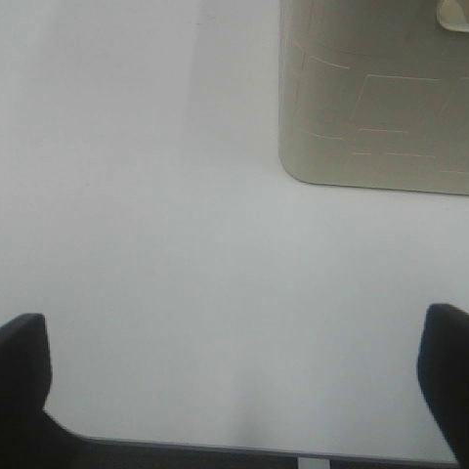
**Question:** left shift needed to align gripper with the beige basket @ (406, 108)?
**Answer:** no

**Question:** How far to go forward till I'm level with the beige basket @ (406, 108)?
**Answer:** around 233 millimeters

